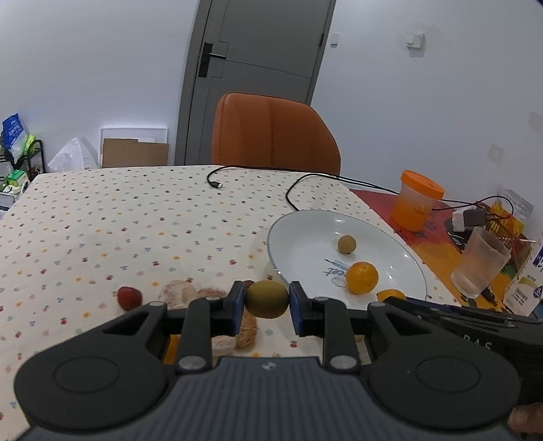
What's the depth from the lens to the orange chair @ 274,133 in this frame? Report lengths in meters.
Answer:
The depth is 0.731 m.
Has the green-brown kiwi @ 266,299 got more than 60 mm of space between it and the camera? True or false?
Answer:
True.
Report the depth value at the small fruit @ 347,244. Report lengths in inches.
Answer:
It's roughly 13.3 in from the lens.
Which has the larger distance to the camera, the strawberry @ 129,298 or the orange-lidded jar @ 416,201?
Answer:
The orange-lidded jar, it's more distant.
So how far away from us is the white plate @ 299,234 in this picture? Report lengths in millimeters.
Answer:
Its depth is about 334 mm.
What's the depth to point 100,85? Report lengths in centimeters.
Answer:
Point 100,85 sits about 115.6 cm away.
